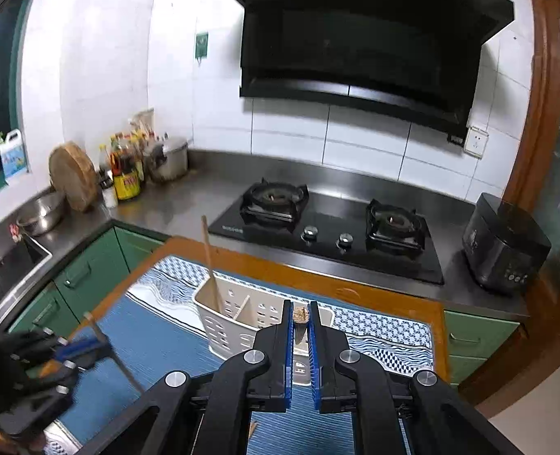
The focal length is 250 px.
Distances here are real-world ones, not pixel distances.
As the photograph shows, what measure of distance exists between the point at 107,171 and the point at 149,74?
0.597 m

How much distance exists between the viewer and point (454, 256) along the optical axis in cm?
71.3

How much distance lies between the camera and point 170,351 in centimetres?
38.9

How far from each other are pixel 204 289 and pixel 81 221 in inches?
33.32

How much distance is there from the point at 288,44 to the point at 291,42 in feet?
0.040

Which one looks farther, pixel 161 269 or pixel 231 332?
pixel 161 269

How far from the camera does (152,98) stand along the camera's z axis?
3.621 ft

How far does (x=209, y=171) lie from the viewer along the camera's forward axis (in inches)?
47.10

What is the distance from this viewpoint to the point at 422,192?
91.8cm

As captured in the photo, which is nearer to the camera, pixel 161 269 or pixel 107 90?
pixel 161 269

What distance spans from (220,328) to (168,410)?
29.7cm

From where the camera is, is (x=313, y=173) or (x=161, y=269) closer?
(x=161, y=269)

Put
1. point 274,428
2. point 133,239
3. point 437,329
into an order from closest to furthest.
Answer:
point 274,428 < point 437,329 < point 133,239

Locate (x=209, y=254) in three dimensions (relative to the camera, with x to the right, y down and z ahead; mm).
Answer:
(-105, 39, 360)

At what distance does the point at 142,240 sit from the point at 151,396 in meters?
0.901

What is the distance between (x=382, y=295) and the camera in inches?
21.61

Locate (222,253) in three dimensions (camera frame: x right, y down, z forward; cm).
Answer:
(-15.5, 6.8, 66.2)

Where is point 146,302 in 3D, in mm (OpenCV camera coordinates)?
(-299, 159, 482)

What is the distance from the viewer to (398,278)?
0.625m

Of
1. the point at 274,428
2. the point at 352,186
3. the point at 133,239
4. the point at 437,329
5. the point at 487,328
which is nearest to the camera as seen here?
the point at 274,428

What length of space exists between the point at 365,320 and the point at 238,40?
1.129m

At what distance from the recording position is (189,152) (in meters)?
1.181

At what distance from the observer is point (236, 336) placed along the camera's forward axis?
12.75 inches
